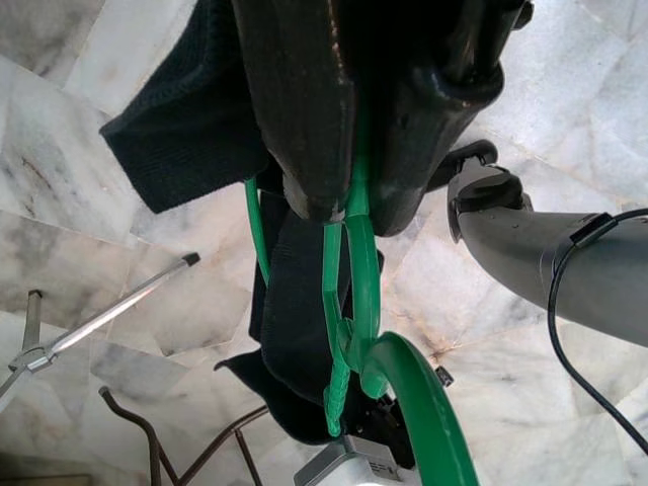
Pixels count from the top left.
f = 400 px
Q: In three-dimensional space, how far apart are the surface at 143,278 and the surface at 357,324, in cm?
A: About 102.3 cm.
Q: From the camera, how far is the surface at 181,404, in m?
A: I'd say 1.180 m.
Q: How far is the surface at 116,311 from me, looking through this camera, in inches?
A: It's about 33.1 in away.
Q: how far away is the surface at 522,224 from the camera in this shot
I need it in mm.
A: It's roughly 369 mm from the lens.
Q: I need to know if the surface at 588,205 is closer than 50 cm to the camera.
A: no
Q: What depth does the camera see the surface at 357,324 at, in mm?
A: Close to 95 mm.
